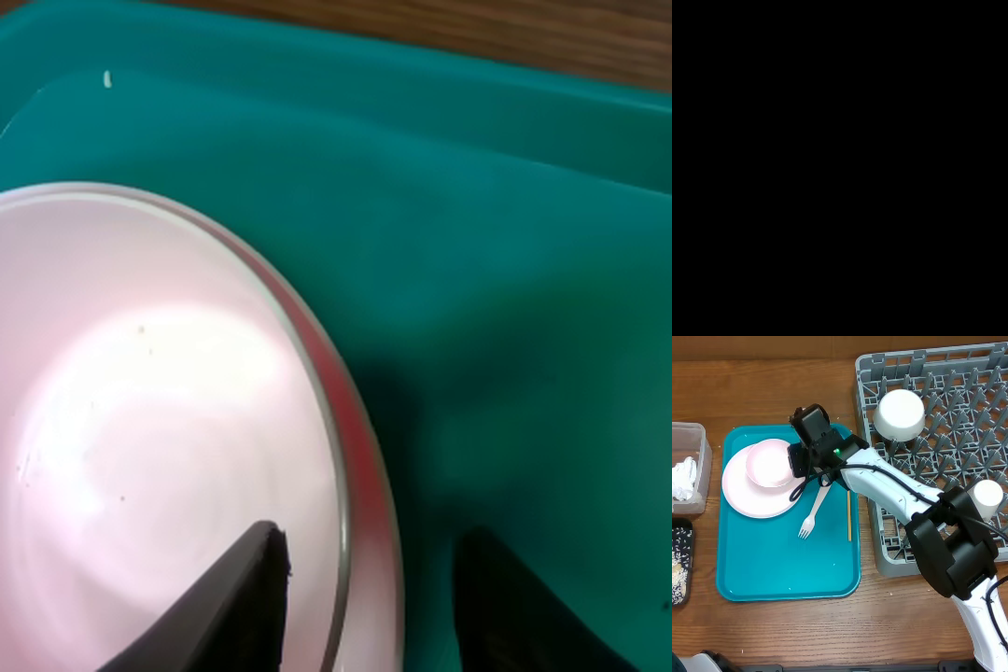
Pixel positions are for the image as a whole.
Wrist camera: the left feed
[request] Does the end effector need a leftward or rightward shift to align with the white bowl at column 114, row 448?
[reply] left
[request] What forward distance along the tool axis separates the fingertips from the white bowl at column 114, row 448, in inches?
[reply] 2.0 in
